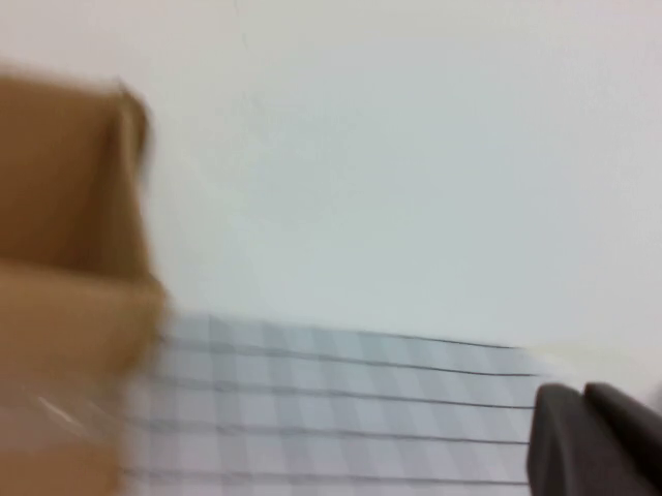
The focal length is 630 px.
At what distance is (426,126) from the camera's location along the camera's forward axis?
0.464 m

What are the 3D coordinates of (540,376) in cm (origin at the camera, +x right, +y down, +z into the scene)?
(20.7, 11.3, 61.7)

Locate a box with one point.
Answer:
(62, 268)

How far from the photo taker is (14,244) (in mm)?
422

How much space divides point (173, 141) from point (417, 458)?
0.299 meters

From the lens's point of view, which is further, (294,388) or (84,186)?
(294,388)

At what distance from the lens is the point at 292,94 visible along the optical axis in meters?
0.429

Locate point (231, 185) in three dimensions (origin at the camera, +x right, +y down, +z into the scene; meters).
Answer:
(-0.073, -0.057, 0.466)

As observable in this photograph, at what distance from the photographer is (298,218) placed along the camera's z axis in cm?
49.6

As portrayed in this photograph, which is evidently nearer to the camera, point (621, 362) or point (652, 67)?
point (652, 67)

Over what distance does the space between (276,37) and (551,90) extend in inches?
8.10

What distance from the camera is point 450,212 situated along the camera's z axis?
524 millimetres

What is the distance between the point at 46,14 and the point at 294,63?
150 mm

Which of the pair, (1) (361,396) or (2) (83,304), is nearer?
(2) (83,304)

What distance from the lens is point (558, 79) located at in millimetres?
455

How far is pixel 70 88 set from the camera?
373 millimetres

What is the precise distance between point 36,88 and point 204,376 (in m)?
0.237

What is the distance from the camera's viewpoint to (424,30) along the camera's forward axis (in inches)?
16.25
